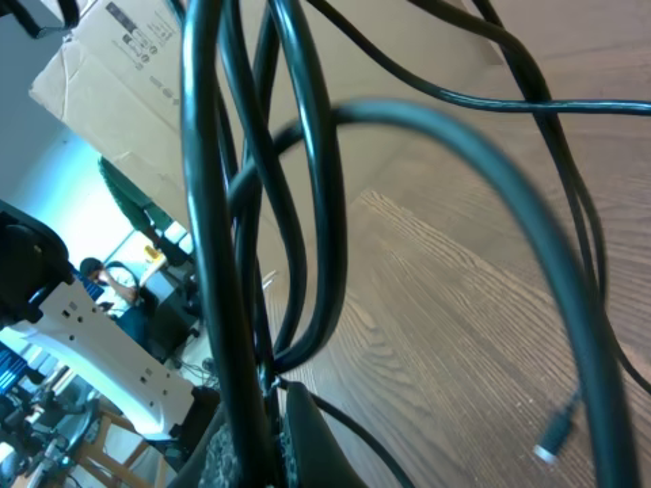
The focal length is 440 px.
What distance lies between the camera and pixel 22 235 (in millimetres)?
368

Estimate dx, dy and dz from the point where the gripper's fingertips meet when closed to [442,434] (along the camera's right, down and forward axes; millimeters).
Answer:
(121, 149, 341)

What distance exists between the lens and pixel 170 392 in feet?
1.523

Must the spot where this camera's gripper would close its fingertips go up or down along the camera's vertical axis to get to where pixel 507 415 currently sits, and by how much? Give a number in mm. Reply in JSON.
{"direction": "down", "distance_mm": 117}

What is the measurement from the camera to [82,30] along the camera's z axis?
0.905 m

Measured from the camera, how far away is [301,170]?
1.024 m

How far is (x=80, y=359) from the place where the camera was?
0.400m

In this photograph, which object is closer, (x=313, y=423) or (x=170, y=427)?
(x=313, y=423)

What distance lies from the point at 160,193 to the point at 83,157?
3562 millimetres

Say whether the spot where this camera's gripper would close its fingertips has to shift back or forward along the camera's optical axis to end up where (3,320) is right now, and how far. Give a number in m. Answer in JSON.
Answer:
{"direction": "forward", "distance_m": 0.253}

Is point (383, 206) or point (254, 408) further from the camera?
point (383, 206)

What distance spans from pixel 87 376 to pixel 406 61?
928 millimetres

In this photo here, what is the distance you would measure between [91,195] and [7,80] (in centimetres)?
122.8

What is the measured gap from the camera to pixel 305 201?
3.447ft

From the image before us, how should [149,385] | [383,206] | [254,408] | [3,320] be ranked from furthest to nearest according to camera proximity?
[383,206] > [149,385] > [3,320] > [254,408]

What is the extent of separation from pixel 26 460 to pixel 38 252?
5.811 feet

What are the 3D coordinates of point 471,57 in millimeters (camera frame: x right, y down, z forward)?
(334, -431, 1051)

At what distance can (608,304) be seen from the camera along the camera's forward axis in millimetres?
414

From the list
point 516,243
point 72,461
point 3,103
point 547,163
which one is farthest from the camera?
point 3,103

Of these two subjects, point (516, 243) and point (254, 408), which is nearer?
point (254, 408)

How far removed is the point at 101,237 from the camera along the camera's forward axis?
4.159 meters

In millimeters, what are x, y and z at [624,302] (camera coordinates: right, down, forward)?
(255, 51, 404)

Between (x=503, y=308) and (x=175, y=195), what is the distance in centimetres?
79.2

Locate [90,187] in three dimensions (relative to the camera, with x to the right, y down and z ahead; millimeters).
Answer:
(-2271, -543, 4038)

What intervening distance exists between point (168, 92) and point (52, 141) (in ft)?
12.129

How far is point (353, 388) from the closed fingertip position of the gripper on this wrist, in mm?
507

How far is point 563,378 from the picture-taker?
0.394m
